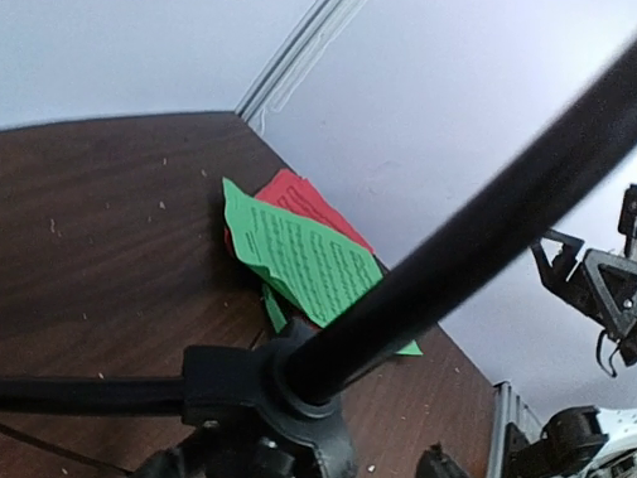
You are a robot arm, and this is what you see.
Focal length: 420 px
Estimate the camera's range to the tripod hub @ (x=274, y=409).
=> about 11.7 cm
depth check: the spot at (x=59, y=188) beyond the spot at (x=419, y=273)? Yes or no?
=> yes
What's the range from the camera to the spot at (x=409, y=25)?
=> about 65.0 cm
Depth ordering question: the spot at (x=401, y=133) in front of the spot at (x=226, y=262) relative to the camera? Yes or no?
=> no
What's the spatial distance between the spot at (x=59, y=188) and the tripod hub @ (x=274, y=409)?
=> about 35.8 cm
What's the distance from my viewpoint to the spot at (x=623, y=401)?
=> about 64.5 cm
